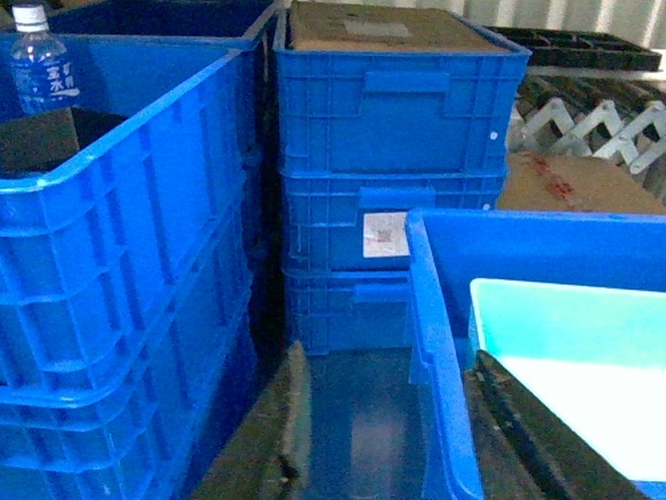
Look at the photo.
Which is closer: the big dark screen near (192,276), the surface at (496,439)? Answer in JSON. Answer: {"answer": null}
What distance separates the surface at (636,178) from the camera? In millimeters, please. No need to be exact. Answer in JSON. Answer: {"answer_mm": 1423}
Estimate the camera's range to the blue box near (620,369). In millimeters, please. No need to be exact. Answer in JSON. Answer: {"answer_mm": 602}
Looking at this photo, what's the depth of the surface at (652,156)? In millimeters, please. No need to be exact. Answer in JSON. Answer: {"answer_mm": 1215}
